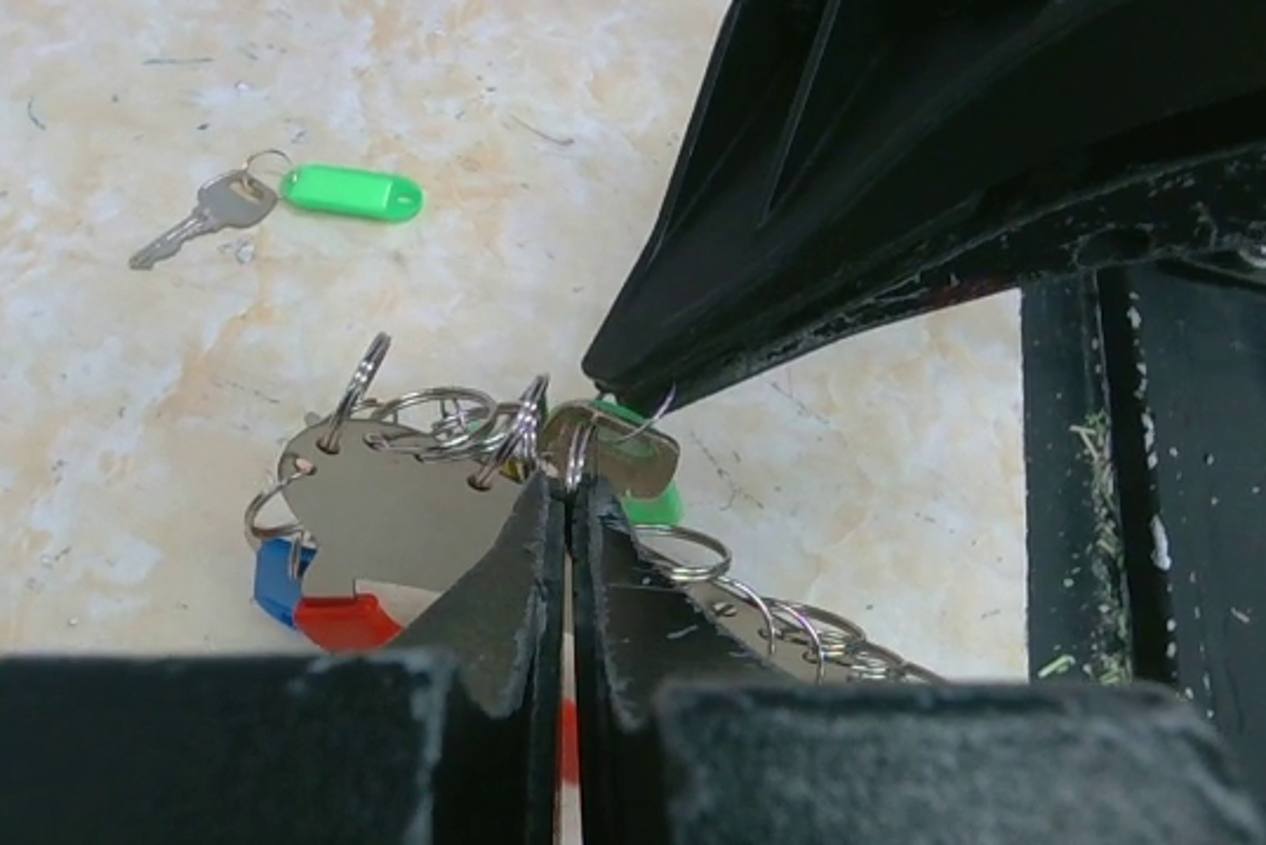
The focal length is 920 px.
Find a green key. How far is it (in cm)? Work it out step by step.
Position in the image: (370, 194)
Edge pixels: (283, 182), (421, 202)
Span in pixels = √((421 - 283)² + (202 - 182)²) = 139 px
True span ≈ 4.8 cm
Distance from the camera = focal length · true span / span in pixels = 920 · 4.8 / 139 = 31.8 cm
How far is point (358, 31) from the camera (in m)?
0.375
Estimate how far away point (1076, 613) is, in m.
0.287
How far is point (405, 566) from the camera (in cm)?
17.2
